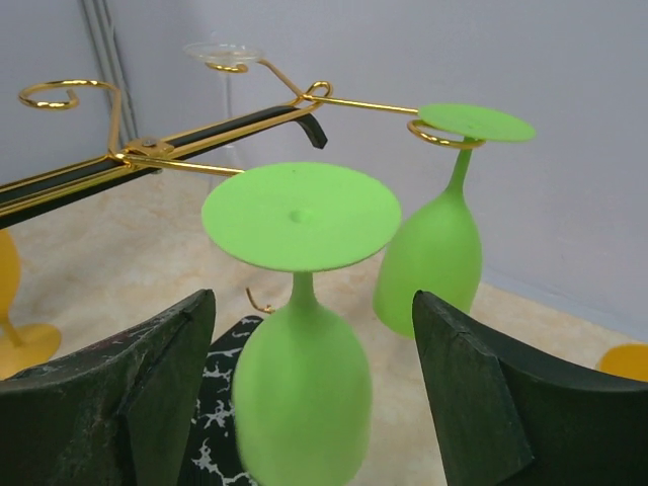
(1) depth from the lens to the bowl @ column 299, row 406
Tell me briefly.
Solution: 17.9 centimeters, roughly.
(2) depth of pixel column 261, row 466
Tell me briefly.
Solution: 19.5 centimeters, roughly.
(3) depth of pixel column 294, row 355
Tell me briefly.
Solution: 17.9 centimeters, roughly.
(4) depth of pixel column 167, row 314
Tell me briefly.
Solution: 11.6 centimeters, roughly.
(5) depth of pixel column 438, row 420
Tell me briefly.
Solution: 12.1 centimeters, roughly.
